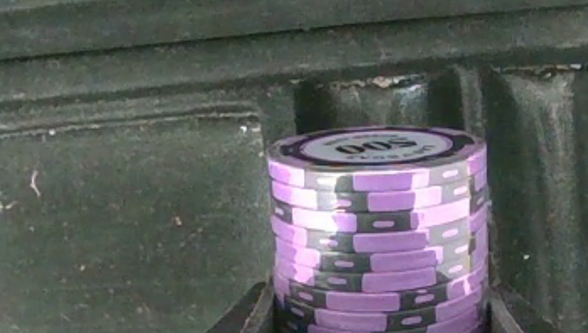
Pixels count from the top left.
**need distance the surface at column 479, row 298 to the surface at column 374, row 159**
2.9 cm

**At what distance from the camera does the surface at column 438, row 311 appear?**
11.4 cm

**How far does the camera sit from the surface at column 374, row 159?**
11.5 cm

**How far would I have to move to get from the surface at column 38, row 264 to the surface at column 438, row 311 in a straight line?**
13.3 cm

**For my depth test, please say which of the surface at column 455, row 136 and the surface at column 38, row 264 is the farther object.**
The surface at column 38, row 264

